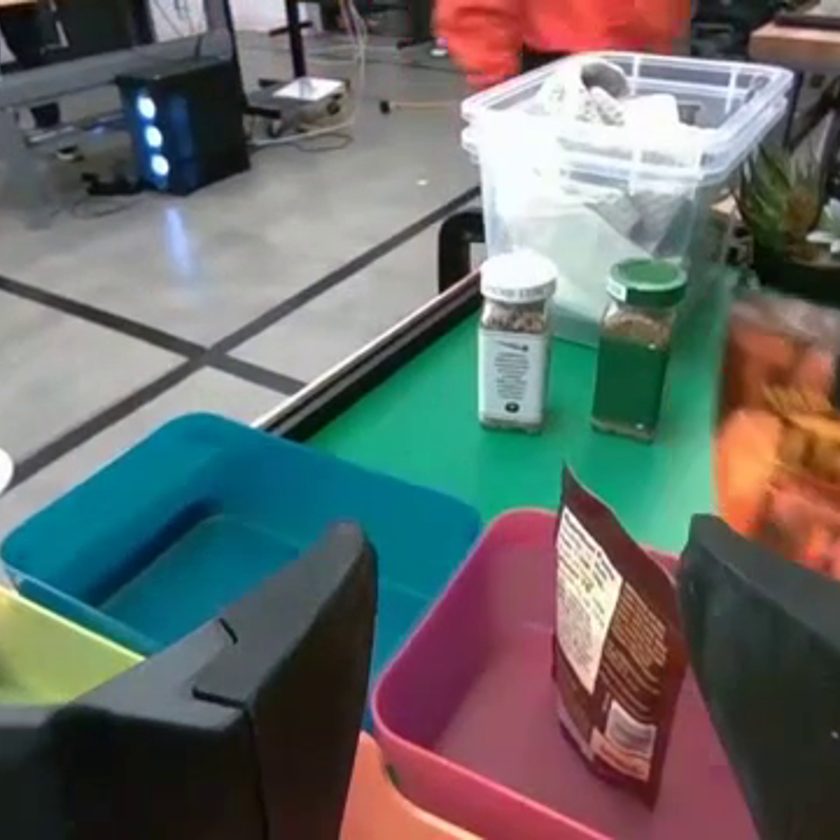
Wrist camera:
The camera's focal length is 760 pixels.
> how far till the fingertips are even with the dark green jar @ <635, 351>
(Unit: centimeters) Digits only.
34.4
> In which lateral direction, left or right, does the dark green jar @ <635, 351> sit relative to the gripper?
right
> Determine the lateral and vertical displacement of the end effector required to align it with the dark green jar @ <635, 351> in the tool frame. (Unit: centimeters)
right 9.6, down 5.6
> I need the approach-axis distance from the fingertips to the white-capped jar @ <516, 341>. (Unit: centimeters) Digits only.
35.6
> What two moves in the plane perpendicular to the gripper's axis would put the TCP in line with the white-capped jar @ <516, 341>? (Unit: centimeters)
right 2.6, down 5.4
